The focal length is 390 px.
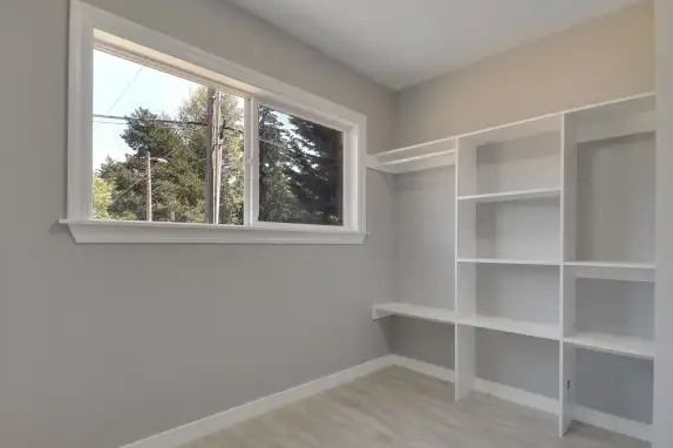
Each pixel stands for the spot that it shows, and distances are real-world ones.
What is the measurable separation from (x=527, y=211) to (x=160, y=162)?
2.31 meters

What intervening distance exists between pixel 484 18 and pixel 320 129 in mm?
1270

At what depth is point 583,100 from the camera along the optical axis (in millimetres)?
2395

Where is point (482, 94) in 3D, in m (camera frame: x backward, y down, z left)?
(-2.86, -0.95, -1.07)

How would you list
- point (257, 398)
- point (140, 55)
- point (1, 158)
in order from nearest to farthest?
1. point (1, 158)
2. point (140, 55)
3. point (257, 398)

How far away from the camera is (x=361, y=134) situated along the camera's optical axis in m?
3.07

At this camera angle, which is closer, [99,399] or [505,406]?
[99,399]

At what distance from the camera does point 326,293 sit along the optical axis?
2763 mm

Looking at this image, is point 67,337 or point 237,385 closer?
point 67,337

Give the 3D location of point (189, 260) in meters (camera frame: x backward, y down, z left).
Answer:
(-2.03, 0.20, 0.78)

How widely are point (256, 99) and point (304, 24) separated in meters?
0.55

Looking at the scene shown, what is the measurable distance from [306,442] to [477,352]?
1.45m

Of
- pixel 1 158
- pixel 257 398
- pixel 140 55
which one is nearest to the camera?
pixel 1 158

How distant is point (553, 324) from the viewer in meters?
2.45

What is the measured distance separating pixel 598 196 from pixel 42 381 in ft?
9.80

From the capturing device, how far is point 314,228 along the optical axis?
2742 mm

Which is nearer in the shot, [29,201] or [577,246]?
[29,201]

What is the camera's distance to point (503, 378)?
2.68 m

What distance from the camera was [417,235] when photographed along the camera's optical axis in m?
3.23

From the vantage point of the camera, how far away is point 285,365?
2487mm

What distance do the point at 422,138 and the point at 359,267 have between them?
119 centimetres

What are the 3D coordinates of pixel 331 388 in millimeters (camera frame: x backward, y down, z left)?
(-2730, 1172, 39)

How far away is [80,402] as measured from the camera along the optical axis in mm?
1672
